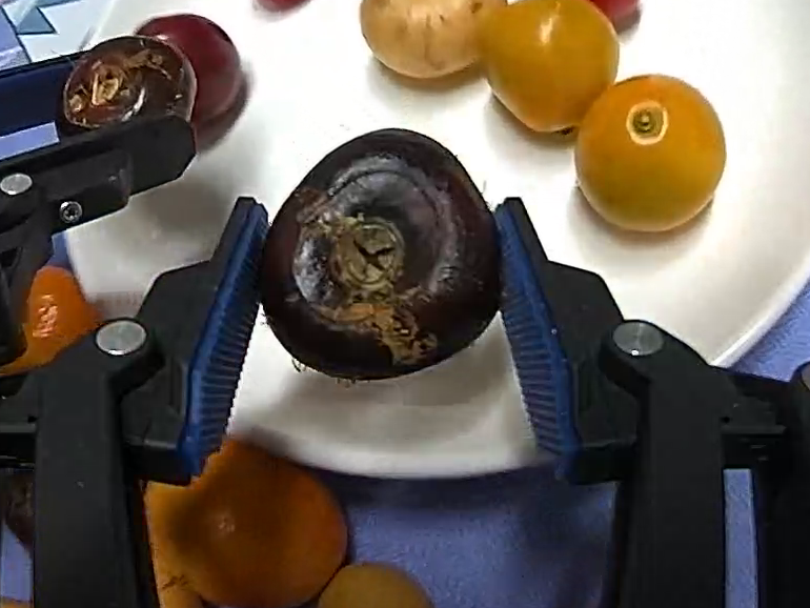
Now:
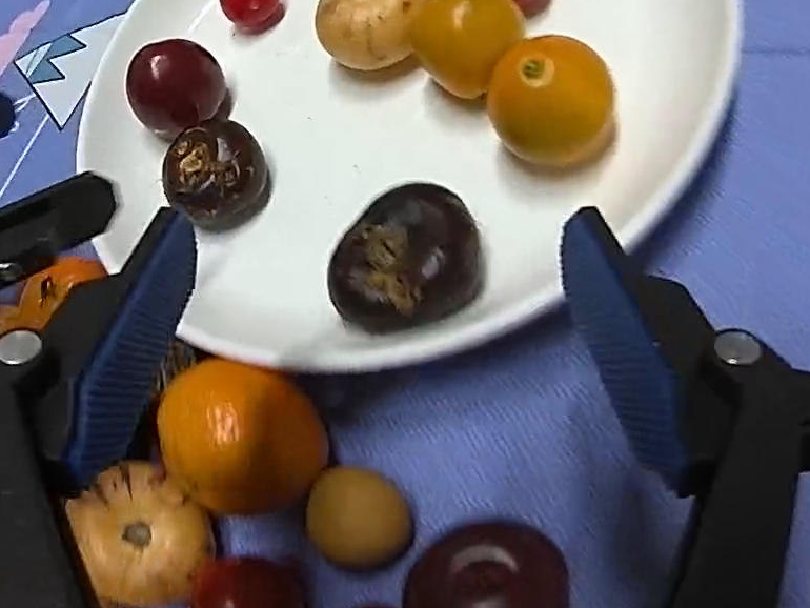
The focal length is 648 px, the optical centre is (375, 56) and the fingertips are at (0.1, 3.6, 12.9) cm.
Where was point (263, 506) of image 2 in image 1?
[264, 602]
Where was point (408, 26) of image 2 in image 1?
[476, 32]
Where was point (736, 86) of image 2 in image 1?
out of view
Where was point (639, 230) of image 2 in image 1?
[751, 336]
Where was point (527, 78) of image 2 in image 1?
[637, 132]
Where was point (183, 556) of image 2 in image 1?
out of view
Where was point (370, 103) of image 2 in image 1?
[418, 118]
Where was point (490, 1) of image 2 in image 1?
[585, 19]
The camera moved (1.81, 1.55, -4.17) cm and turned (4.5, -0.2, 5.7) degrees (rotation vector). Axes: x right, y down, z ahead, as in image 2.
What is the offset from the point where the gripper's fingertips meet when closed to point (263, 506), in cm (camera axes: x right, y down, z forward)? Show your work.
Same point in image 1: (264, 602)
Lens distortion: too large to triangulate
Depth ≈ 13.6 cm
Right of the camera ≈ -2.9 cm
Down from the camera ≈ 11.6 cm
Offset = (right, down, depth) - fingertips = (-2.9, 11.6, 13.6) - (0.1, 3.6, 12.9) = (-3.0, 8.0, 0.7) cm
Would closing now pinch that exact spot? no
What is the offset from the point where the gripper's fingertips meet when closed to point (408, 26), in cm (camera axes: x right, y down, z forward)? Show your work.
Same point in image 1: (476, 32)
Lens distortion: small
Corrected for the turn = (476, 32) rotated by (-4.5, 0.2, -5.7) degrees = (478, 73)
Parallax in x = 478 - 408 = 70 px
Pixels from centre = 478 - 375 = 103 px
Depth = (focal length * move right - pixels from centre * move ahead) / parallax = (648 * 1.81 - 103 * (-4.17)) / 70 = (1172.88 - (-429.51)) / 70 = 1602.39 / 70 = 22.9 cm
Right of the camera = (x - centre x) * depth / focal length = (408 - 375) * 22.9 / 648 = 1.2 cm
Down from the camera = (y - centre y) * depth / focal length = (26 - 56) * 22.9 / 648 = -1.1 cm
Offset = (right, down, depth) - fingertips = (1.2, -1.1, 22.9) - (0.1, 3.6, 12.9) = (1.1, -4.7, 10.0) cm
Would closing now pinch that exact spot? no
